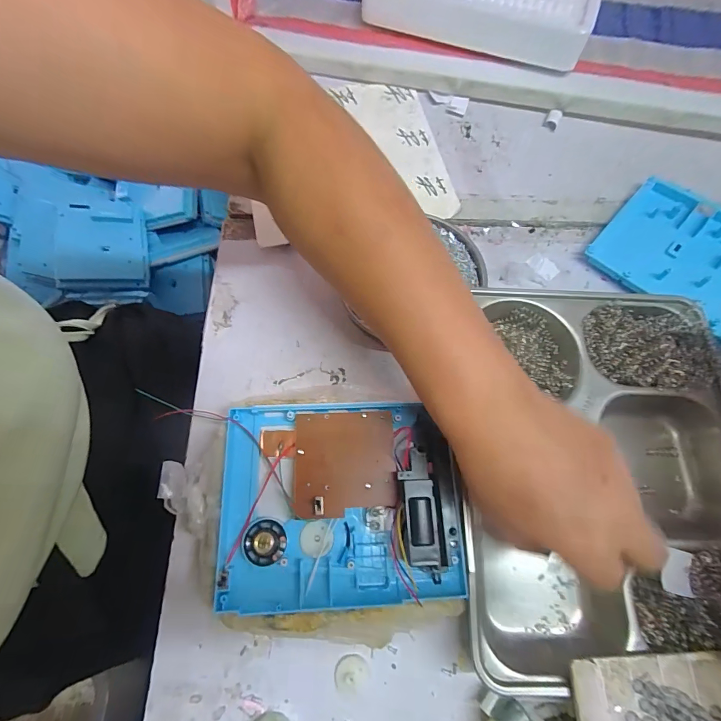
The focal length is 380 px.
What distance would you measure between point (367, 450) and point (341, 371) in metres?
0.086

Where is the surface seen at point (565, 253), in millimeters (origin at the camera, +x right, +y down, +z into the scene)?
(209, -110, 391)

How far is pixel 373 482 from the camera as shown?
0.898ft

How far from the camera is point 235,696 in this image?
0.260 m

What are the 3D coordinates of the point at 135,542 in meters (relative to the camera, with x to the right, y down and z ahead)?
(-0.203, 0.164, 0.347)

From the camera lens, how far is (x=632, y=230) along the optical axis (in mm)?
392

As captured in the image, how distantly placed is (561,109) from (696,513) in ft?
1.419

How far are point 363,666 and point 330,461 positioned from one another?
142 mm

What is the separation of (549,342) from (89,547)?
427 mm

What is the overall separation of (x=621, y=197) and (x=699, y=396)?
22.7cm

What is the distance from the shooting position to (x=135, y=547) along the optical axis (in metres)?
0.345

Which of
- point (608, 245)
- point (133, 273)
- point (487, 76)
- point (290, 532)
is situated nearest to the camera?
point (290, 532)

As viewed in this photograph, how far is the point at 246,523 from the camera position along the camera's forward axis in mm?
264

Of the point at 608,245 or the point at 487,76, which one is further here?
the point at 487,76

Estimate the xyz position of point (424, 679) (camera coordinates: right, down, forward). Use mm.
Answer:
(44, 223, 268)

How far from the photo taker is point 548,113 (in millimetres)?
438

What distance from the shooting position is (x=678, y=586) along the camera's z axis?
10.28 inches

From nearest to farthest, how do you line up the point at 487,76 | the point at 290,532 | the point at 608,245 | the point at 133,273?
the point at 290,532 → the point at 608,245 → the point at 487,76 → the point at 133,273

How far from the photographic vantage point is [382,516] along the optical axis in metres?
0.270

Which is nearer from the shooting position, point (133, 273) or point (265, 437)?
point (265, 437)

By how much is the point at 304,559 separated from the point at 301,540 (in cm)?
1.2

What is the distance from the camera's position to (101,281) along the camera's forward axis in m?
0.630
